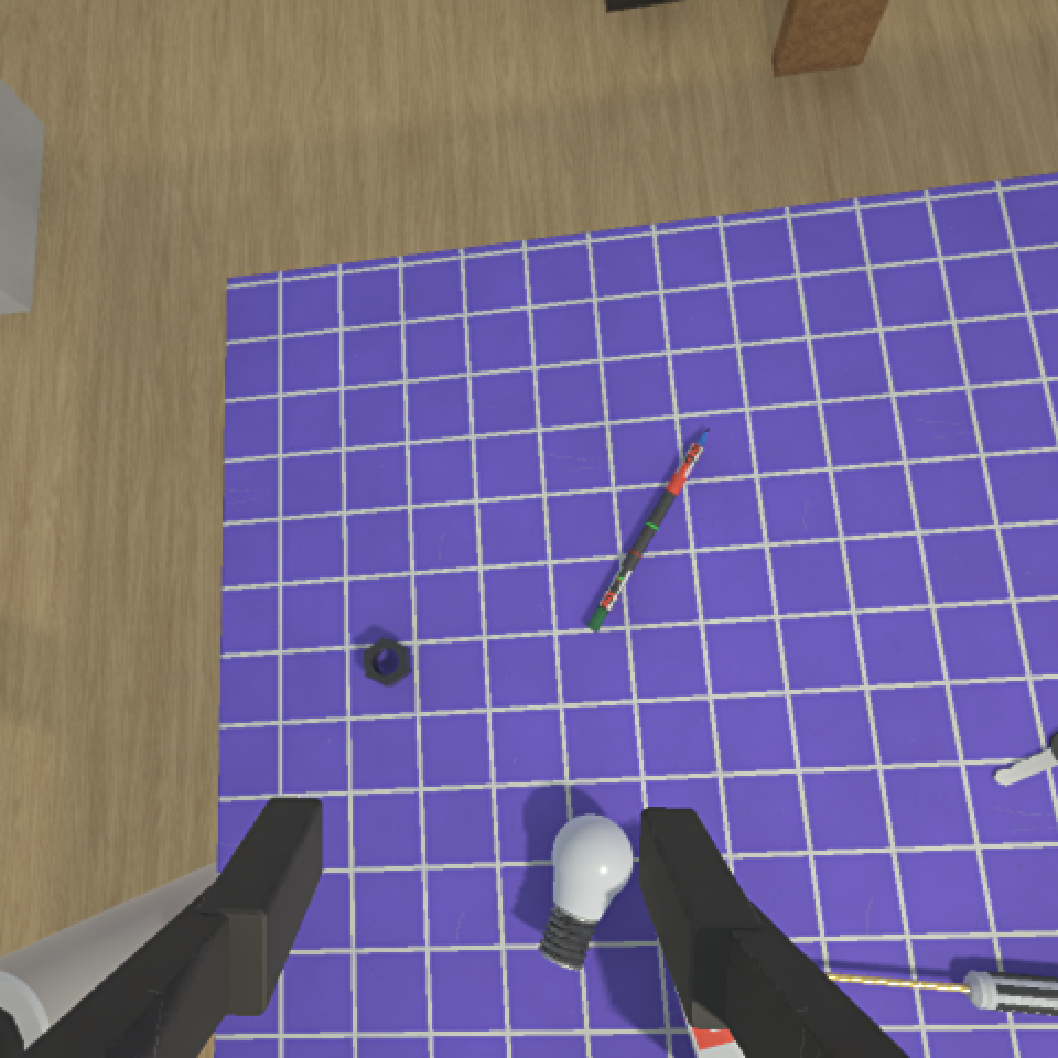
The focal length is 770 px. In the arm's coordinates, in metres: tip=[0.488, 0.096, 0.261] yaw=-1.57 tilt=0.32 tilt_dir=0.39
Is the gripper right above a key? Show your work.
Key: at (1052, 757)
Where the gripper would land: (550, 745)
Offset right in the picture ≈ 0.268 m
Offset up in the picture ≈ 0.002 m
Picture right, in the arm's axes = (cos(yaw), sin(yaw)) = (cos(-1.57), sin(-1.57)) = (0.001, -1.000)
Picture up, in the arm's axes = (-sin(yaw), cos(yaw)) = (1.000, 0.001)
Move = offset right * picture right + offset up * picture up = 0.268 * (0.001, -1.000) + 0.002 * (1.000, 0.001) = (0.002, -0.268) m
Goal = tip + move = (0.488, 0.096) + (0.002, -0.268) = (0.490, -0.172) m
Length of the move = sqrt(0.002^2 + (-0.268)^2) = 0.268 m
Lined up (within 0.02 m)? 0.268 >= 0.02, so no
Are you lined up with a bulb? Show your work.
Bulb: at (583, 884)
Where the gripper would land: (550, 745)
Offset right in the picture ≈ 0.019 m
Offset up in the picture ≈ -0.066 m
Picture right, in the arm's axes = (cos(yaw), sin(yaw)) = (cos(-1.57), sin(-1.57)) = (0.001, -1.000)
Picture up, in the arm's axes = (-sin(yaw), cos(yaw)) = (1.000, 0.001)
Move = offset right * picture right + offset up * picture up = 0.019 * (0.001, -1.000) + (-0.066) * (1.000, 0.001) = (-0.066, -0.019) m
Goal = tip + move = (0.488, 0.096) + (-0.066, -0.019) = (0.422, 0.077) m
Length of the move = sqrt((-0.066)^2 + (-0.019)^2) = 0.069 m
Lined up (within 0.02 m)? 0.069 >= 0.02, so no
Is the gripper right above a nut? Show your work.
Nut: at (373, 666)
Where the gripper would land: (550, 745)
Offset right in the picture ≈ -0.105 m
Offset up in the picture ≈ 0.042 m
Picture right, in the arm's axes = (cos(yaw), sin(yaw)) = (cos(-1.57), sin(-1.57)) = (0.001, -1.000)
Picture up, in the arm's axes = (-sin(yaw), cos(yaw)) = (1.000, 0.001)
Move = offset right * picture right + offset up * picture up = -0.105 * (0.001, -1.000) + 0.042 * (1.000, 0.001) = (0.042, 0.105) m
Goal = tip + move = (0.488, 0.096) + (0.042, 0.105) = (0.530, 0.201) m
Length of the move = sqrt(0.042^2 + 0.105^2) = 0.113 m
Lined up (within 0.02 m)? 0.113 >= 0.02, so no
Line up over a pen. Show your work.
Pen: at (646, 534)
Where the gripper would land: (550, 745)
Offset right in the picture ≈ 0.057 m
Offset up in the picture ≈ 0.123 m
Picture right, in the arm's axes = (cos(yaw), sin(yaw)) = (cos(-1.57), sin(-1.57)) = (0.001, -1.000)
Picture up, in the arm's axes = (-sin(yaw), cos(yaw)) = (1.000, 0.001)
Move = offset right * picture right + offset up * picture up = 0.057 * (0.001, -1.000) + 0.123 * (1.000, 0.001) = (0.123, -0.057) m
Goal = tip + move = (0.488, 0.096) + (0.123, -0.057) = (0.611, 0.039) m
Length of the move = sqrt(0.123^2 + (-0.057)^2) = 0.136 m
Already lined up (within 0.02 m)? 0.136 >= 0.02, so no
